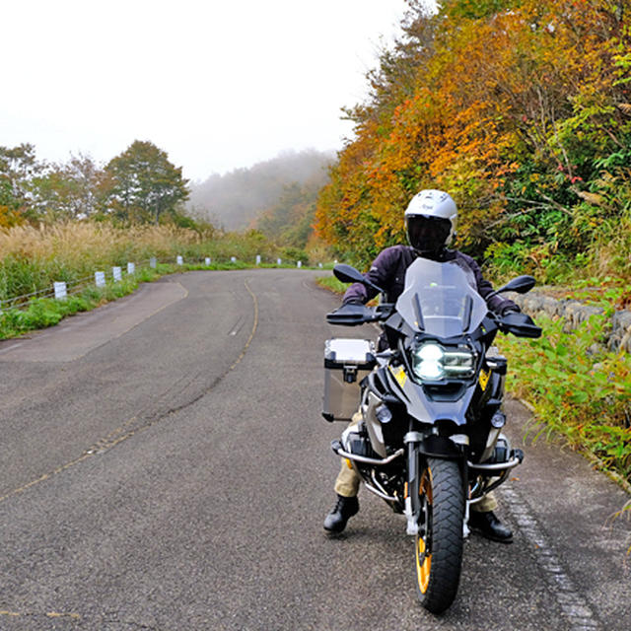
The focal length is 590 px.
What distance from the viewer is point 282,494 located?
175 inches

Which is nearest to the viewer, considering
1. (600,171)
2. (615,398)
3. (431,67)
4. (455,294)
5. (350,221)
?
(455,294)

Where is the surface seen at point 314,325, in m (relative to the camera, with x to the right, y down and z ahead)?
(-0.04, 0.25, 14.12)

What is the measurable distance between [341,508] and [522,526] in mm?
1197

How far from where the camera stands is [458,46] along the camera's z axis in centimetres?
1376

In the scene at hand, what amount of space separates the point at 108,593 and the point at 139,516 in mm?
1000

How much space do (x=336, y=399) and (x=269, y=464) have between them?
1.58 meters

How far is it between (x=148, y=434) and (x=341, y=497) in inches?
116

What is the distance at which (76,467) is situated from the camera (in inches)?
200

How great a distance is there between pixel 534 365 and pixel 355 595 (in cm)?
397

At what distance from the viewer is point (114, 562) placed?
3.39 meters

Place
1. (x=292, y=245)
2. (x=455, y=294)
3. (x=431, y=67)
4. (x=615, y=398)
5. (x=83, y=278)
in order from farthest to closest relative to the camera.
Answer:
(x=292, y=245), (x=83, y=278), (x=431, y=67), (x=615, y=398), (x=455, y=294)

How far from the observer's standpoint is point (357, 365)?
3688 millimetres

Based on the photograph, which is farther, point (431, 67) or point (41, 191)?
point (41, 191)

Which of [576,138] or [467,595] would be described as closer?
[467,595]

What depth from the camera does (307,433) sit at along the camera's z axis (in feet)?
20.0

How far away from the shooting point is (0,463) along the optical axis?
514 cm

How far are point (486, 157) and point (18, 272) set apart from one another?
1202 cm

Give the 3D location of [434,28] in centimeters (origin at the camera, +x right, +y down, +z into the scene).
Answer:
(397, -959, 1958)

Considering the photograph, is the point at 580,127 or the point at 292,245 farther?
the point at 292,245

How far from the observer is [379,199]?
15742 millimetres

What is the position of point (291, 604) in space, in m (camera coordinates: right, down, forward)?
(-0.12, 1.46, 2.95)

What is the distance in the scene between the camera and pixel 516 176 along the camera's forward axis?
12242 mm
